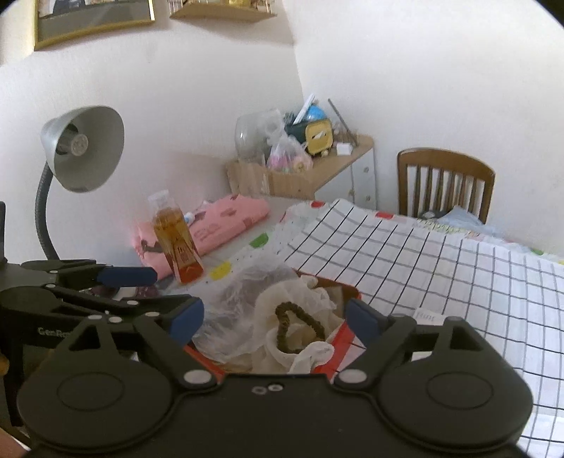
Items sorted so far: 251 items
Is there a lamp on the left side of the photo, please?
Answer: Yes, a grey one.
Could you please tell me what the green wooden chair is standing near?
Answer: The chair is brown, not green; it's by the table.
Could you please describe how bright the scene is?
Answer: The scene is brightly lit, with pale, well-lit walls.
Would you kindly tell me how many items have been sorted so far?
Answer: 251 items
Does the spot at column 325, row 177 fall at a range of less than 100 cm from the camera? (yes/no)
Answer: Yes
